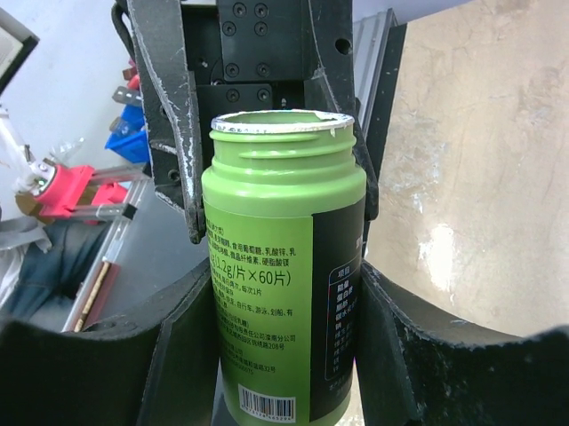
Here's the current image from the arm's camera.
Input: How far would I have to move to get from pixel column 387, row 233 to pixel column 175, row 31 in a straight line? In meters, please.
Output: 0.345
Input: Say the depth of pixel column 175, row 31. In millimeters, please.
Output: 132
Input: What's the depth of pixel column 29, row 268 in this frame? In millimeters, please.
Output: 985
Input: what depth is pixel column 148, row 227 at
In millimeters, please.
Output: 717
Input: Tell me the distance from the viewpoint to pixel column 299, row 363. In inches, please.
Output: 4.0
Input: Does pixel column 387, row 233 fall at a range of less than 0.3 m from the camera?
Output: No
